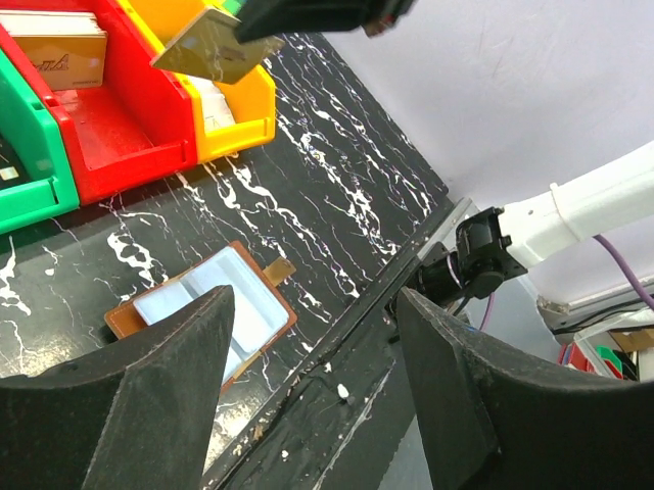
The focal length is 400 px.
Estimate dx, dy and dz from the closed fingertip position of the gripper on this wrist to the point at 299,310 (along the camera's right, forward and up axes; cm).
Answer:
(-1.9, 27.9, -4.9)

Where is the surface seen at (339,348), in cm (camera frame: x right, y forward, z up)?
(2.2, 44.3, -11.1)

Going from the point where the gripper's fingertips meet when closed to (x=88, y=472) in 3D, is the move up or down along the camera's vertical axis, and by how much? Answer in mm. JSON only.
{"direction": "down", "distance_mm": 17}

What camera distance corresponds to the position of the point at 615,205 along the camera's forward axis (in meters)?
0.39

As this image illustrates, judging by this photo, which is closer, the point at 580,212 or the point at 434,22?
the point at 580,212

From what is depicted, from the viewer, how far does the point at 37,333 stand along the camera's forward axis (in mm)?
284

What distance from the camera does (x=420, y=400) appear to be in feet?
0.39

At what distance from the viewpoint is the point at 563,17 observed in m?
0.57

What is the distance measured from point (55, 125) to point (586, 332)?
871mm

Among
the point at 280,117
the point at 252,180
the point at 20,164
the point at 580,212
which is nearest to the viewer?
the point at 20,164

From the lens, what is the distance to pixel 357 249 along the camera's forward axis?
530mm

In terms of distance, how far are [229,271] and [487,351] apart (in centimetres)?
32.3

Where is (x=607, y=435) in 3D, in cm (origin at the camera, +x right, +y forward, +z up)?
(3.5, 4.7, -2.2)

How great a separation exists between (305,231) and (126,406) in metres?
0.42

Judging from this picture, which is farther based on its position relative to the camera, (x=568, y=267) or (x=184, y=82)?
(x=568, y=267)

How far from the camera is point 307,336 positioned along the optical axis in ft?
1.38

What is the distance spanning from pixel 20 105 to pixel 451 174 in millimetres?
676

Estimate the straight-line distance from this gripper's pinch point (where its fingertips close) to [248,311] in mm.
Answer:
239

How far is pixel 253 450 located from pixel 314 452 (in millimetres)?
61

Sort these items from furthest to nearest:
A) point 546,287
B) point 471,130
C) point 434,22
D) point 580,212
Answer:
point 546,287 > point 471,130 > point 434,22 > point 580,212

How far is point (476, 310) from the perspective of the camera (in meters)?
0.63

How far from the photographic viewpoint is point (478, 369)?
0.08 meters

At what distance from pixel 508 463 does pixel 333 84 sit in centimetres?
70.3

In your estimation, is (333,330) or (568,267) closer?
(333,330)

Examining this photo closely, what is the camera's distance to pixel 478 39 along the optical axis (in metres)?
0.64

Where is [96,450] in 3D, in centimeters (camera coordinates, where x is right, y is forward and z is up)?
(-3.4, 6.1, -3.1)

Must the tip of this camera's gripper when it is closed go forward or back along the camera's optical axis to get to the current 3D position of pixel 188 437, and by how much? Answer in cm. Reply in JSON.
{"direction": "back", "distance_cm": 5.0}
